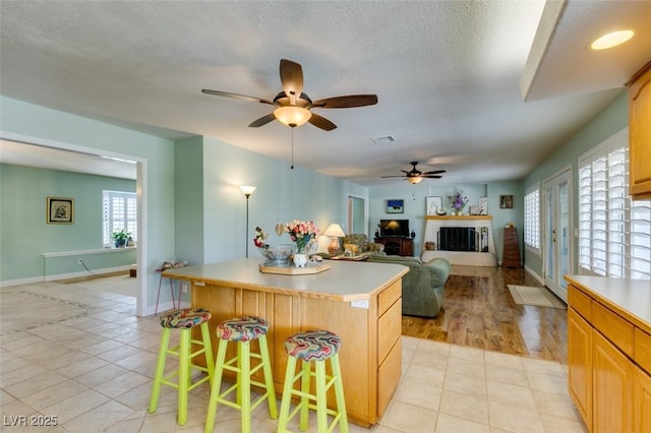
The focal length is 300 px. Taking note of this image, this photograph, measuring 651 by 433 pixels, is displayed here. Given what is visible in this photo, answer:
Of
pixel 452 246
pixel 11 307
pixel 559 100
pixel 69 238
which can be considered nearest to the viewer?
pixel 559 100

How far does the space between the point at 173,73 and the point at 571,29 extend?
8.40 ft

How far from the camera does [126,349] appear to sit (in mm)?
3074

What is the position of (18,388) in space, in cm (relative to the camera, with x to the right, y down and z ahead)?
(-239, 134, 234)

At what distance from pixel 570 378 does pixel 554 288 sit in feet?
12.3

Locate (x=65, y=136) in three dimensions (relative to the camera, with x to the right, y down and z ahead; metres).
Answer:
(-2.91, -0.89, 3.37)

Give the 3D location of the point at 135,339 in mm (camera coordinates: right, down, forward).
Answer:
(-2084, 1357, 3305)

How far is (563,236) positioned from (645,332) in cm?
447

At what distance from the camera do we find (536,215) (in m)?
6.53

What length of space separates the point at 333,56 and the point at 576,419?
2924 mm

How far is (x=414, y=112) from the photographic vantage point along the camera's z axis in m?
3.24

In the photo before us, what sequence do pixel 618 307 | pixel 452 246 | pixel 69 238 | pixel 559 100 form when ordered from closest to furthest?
pixel 618 307
pixel 559 100
pixel 69 238
pixel 452 246

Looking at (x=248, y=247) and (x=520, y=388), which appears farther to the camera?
(x=248, y=247)

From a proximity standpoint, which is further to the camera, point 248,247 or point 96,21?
point 248,247

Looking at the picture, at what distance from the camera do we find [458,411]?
6.77 ft

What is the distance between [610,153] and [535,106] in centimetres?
88

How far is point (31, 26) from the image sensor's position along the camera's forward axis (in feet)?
5.97

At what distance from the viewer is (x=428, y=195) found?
977 cm

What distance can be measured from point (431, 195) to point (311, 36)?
339 inches

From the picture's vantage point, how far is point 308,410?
2.00 m

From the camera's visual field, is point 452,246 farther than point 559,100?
Yes

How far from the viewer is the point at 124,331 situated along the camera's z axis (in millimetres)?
3545

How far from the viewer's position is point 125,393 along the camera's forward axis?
228cm
